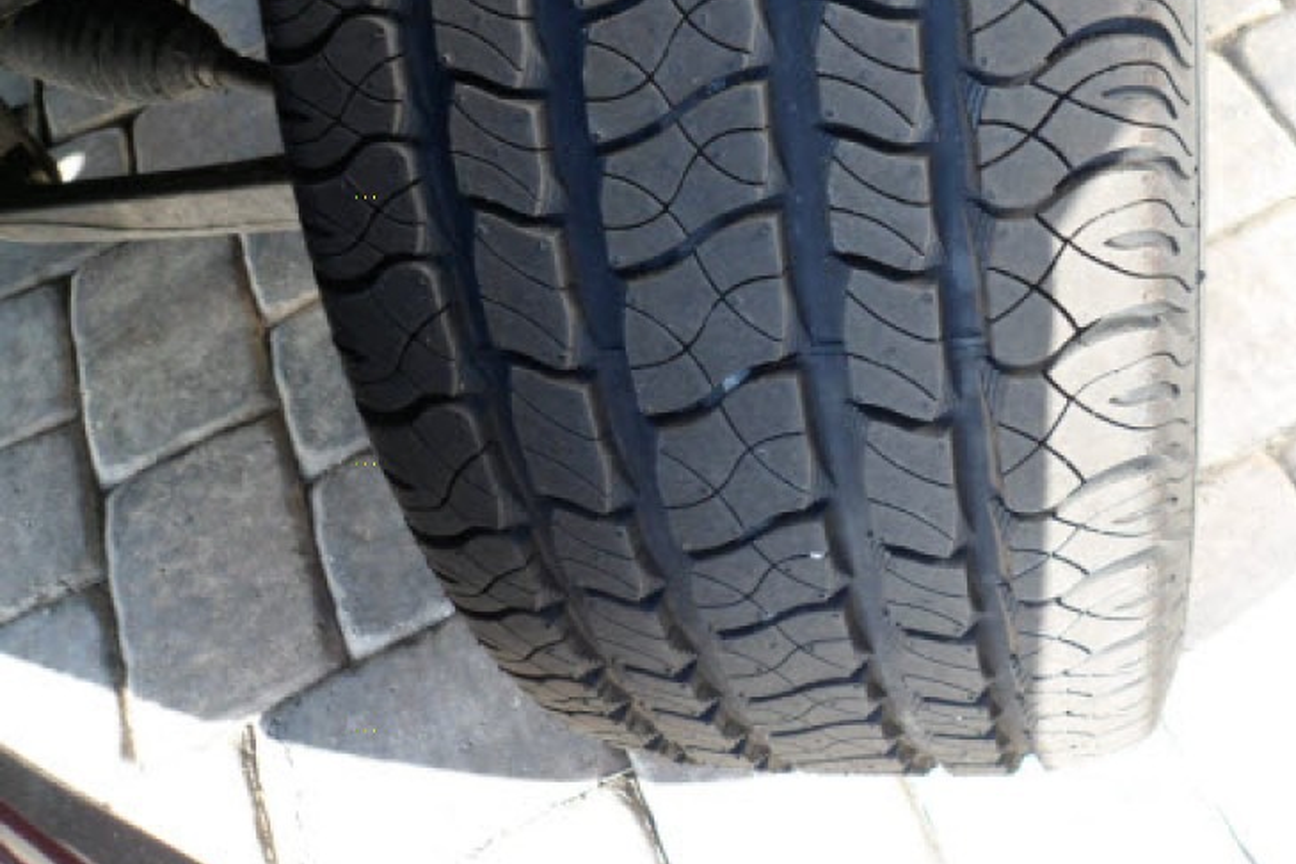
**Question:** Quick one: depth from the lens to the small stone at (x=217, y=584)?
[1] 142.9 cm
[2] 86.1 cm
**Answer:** 2

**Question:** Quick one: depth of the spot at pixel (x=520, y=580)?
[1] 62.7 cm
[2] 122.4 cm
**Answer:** 1

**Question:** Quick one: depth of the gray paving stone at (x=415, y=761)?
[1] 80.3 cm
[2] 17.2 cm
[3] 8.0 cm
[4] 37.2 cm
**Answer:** 1

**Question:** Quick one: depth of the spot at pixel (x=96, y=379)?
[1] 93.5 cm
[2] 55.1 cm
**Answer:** 1

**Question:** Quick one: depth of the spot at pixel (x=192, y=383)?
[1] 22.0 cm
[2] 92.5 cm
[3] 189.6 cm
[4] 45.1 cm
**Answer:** 2

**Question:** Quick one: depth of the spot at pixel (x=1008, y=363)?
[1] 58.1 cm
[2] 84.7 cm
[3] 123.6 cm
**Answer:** 1

